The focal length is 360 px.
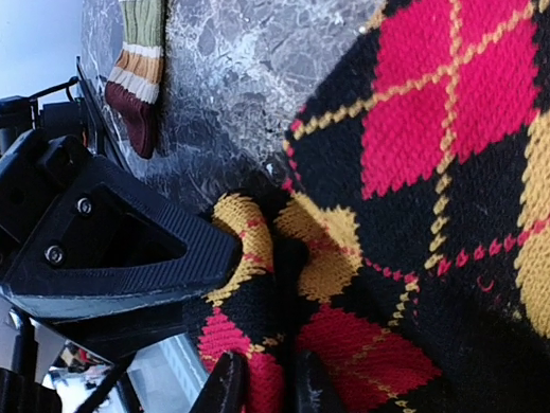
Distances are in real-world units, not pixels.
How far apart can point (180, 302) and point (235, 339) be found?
0.031 m

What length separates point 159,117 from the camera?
202mm

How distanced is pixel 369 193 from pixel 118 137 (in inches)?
11.27

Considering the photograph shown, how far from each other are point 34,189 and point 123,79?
13.5 centimetres

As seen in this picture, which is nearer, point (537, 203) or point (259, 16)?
point (537, 203)

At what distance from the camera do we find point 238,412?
0.237ft

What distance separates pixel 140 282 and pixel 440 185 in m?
0.082

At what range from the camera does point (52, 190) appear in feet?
0.398

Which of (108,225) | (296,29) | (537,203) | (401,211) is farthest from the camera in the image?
(108,225)

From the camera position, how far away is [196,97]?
0.156 meters

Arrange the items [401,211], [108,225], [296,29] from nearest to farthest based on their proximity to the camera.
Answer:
[401,211] < [296,29] < [108,225]

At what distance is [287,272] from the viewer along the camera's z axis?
0.100m

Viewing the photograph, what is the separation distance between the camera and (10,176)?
108mm

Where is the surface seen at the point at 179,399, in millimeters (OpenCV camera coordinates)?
(-84, 173, 285)

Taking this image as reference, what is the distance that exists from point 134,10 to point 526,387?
0.847 ft

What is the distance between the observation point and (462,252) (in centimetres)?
6.2

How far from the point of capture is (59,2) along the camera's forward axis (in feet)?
1.550

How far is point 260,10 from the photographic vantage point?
0.356 ft

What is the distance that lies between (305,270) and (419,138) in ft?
0.158

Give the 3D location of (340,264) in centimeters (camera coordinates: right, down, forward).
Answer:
(1.7, 1.5, 9.0)

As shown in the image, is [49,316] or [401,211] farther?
[49,316]

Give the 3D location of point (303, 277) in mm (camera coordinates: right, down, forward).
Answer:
(8, 19, 96)

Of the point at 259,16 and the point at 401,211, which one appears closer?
the point at 401,211
